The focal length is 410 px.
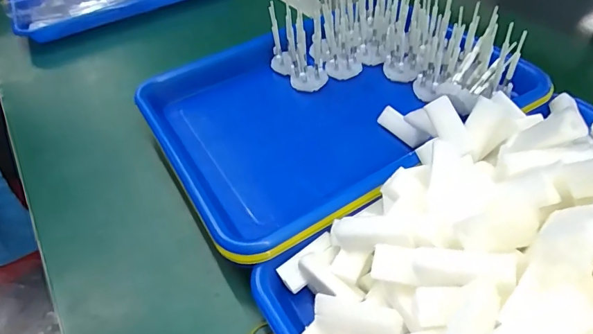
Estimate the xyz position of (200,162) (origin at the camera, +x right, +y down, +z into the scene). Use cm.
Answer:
(-8.9, -0.4, 38.1)

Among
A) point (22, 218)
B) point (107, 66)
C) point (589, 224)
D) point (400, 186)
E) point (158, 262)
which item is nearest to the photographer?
point (589, 224)

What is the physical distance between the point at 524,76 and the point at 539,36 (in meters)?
1.292

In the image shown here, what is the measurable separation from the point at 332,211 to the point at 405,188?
57mm

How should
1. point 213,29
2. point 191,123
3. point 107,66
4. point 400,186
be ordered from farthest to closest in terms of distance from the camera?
point 213,29 → point 107,66 → point 191,123 → point 400,186

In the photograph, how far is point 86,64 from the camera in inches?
21.98

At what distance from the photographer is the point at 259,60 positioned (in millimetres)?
463

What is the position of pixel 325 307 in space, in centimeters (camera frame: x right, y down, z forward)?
(1.6, 7.6, 22.5)

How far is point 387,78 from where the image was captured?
43.2cm

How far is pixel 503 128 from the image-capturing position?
0.294 m

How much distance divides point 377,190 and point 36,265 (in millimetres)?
1105

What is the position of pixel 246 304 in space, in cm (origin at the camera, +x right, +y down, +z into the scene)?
(-3.6, 9.9, 29.7)

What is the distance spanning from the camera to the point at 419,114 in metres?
0.345

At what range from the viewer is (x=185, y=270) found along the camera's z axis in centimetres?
32.2

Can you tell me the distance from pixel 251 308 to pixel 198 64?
26.7 centimetres

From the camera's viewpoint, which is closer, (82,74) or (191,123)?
(191,123)

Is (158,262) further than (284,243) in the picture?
Yes

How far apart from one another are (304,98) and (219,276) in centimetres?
21.0

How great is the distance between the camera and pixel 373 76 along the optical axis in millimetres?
444

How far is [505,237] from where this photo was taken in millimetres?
213

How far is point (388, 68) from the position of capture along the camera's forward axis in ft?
1.421

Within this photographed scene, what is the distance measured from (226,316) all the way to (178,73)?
25.8 cm

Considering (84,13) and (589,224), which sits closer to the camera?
(589,224)
